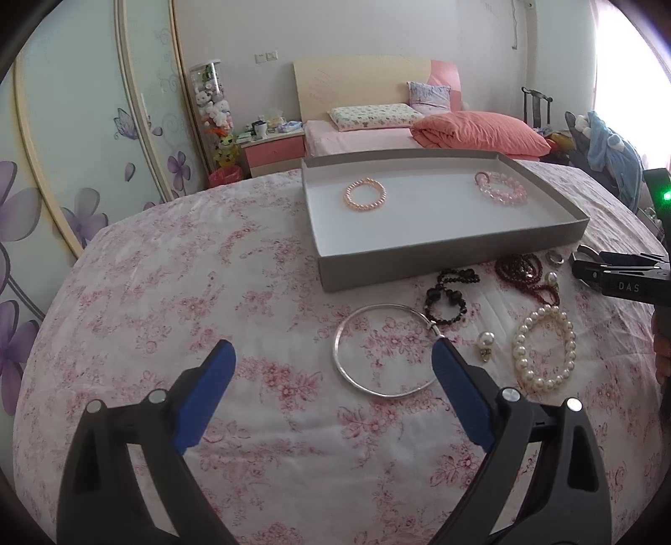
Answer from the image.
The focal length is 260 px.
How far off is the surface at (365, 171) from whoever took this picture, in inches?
It's 13.0 inches away.
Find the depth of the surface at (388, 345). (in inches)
6.2 inches.
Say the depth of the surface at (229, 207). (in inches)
Somewhere near 12.3 inches.
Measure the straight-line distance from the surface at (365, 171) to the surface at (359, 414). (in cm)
Best guess: 29.8 centimetres.
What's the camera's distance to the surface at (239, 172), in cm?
I'd say 170.3 centimetres.
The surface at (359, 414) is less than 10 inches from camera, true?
Yes.
